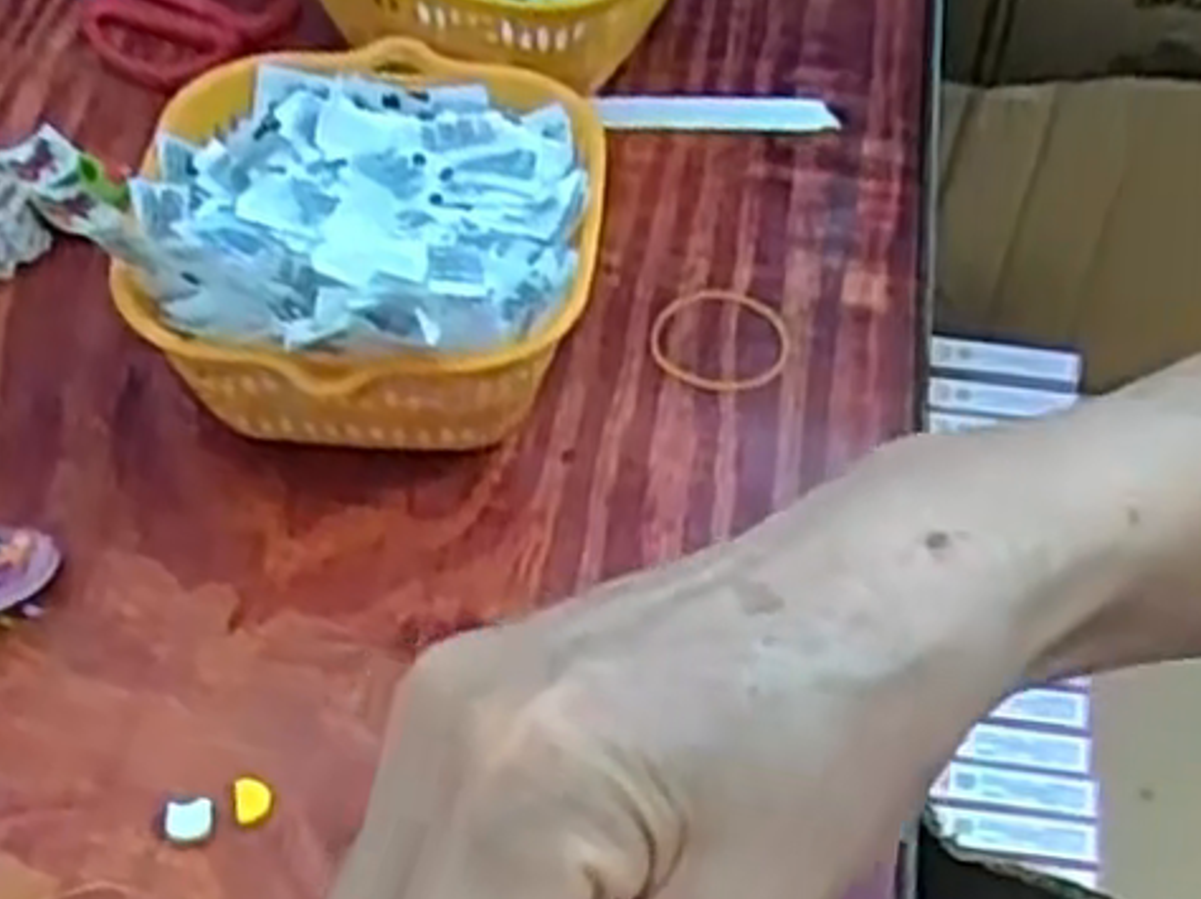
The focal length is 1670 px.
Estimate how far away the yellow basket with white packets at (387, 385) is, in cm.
50.4
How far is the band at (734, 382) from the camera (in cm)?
54.7
